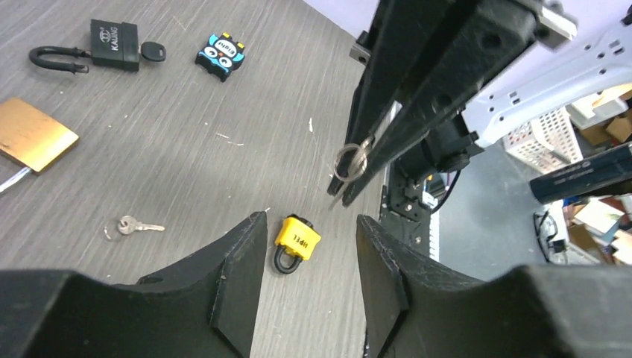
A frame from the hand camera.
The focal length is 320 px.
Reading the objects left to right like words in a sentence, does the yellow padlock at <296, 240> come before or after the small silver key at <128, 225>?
After
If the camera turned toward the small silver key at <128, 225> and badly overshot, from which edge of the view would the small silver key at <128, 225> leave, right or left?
Right
